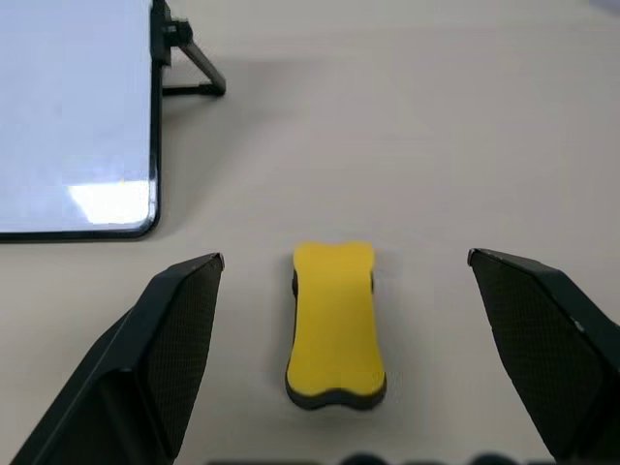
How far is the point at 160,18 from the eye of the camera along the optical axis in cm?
19.9

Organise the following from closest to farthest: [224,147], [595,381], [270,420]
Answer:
1. [595,381]
2. [270,420]
3. [224,147]

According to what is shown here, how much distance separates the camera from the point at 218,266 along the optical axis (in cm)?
10.1

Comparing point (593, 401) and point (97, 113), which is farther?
point (97, 113)

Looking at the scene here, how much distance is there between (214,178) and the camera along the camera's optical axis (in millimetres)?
221

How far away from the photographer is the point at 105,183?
202mm

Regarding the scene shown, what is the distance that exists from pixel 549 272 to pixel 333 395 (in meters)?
0.10

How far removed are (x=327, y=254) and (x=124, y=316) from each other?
11.8 cm

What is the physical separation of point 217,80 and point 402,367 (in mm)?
198

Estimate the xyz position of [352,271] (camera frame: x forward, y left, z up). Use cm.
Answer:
(17.3, -2.1, -1.8)

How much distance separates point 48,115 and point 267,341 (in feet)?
0.55

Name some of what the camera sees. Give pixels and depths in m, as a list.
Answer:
- small yellow block eraser [336, 321]: 0.160 m

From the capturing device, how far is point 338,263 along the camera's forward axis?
0.18m

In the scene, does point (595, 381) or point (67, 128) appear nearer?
point (595, 381)

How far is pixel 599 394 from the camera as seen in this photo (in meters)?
0.06

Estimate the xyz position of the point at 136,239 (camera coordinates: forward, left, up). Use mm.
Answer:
(204, 91, -4)

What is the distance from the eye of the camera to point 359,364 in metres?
0.15

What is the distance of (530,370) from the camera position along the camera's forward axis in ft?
0.25
